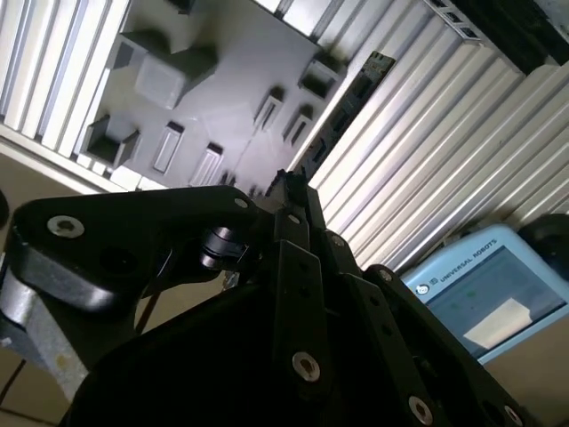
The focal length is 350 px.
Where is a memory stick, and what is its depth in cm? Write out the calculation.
Position in the image: (348, 100)
Opposite edges: (303, 173), (384, 55)
Apparent size = sqrt((384 - 303)^2 + (173 - 55)^2) = 143 px
Actual size: about 6.0 cm
Depth = focal length * actual size / apparent size = 350 * 6.0 / 143 = 14.7 cm
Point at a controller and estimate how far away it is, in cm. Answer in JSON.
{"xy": [490, 294], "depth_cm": 45.4}
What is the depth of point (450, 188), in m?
0.417
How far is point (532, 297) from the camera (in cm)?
45.8
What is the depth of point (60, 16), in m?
0.332
